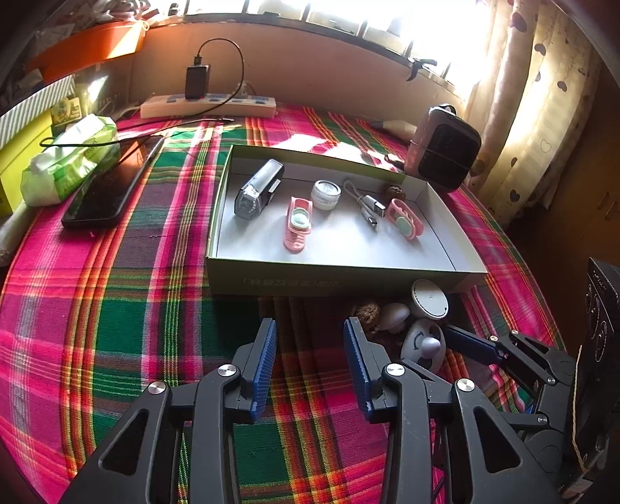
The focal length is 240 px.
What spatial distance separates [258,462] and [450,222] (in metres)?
0.28

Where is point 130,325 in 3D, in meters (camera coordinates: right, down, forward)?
(-0.112, 0.038, 0.115)

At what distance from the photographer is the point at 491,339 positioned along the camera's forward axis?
13.3 centimetres

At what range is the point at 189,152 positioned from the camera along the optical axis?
9.42 inches

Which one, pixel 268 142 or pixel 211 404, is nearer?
pixel 211 404

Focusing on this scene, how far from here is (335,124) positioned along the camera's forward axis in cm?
43.5

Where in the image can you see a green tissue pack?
(70, 159)

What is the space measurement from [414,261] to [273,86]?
50.3 centimetres

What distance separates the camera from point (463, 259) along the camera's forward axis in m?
0.22

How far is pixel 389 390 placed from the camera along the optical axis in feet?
0.23

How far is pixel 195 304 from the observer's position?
13.8 centimetres

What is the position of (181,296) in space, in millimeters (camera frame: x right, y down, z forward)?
(-83, 21, 138)

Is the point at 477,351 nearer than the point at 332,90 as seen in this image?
Yes

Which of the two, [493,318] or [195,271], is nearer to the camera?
[195,271]

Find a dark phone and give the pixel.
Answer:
[104, 193]

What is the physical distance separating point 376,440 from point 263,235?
0.17 meters

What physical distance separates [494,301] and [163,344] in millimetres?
326

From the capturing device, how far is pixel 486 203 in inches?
29.99

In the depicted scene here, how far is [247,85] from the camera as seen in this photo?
1.234 feet
